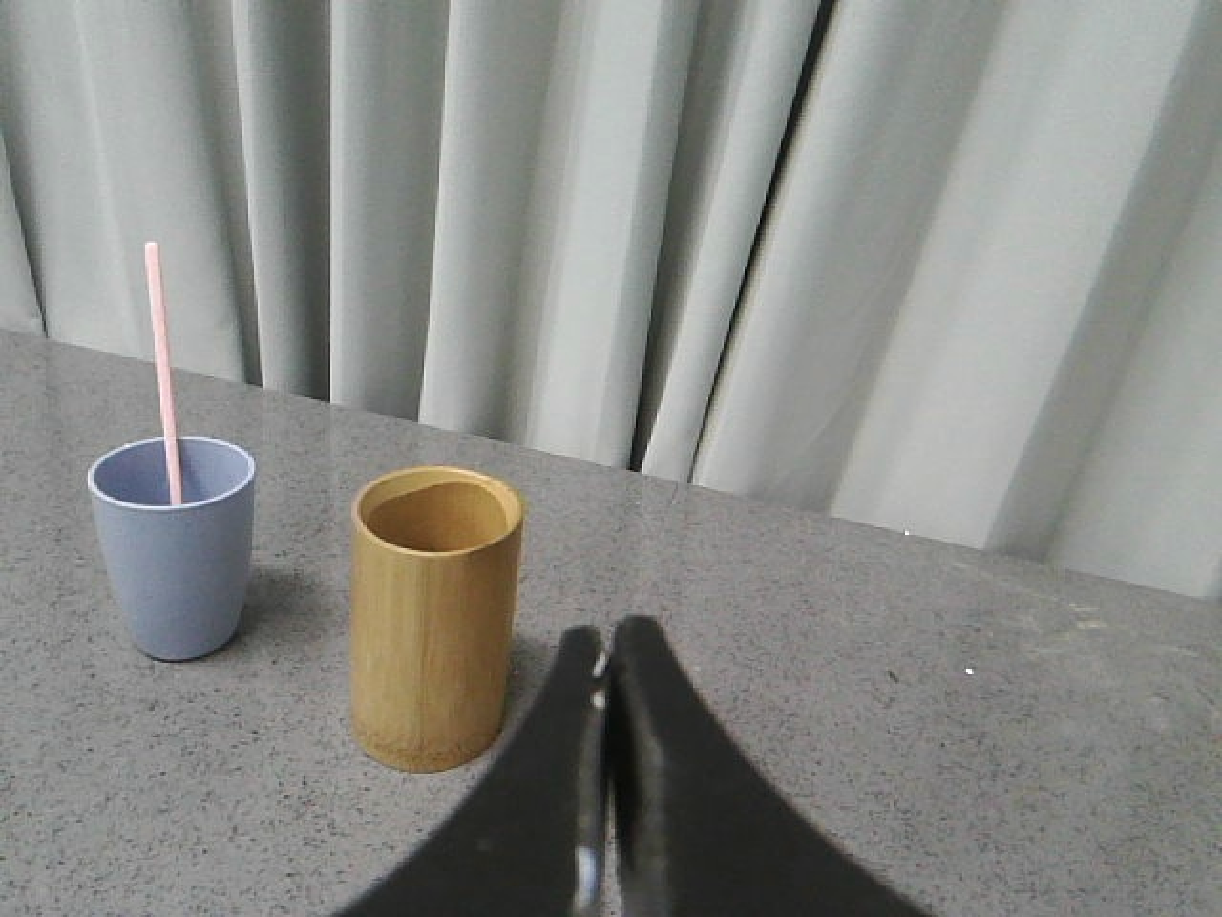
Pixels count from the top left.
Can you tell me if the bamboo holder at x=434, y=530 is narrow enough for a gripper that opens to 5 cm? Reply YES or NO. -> NO.
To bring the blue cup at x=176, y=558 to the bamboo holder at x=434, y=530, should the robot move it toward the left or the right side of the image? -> right
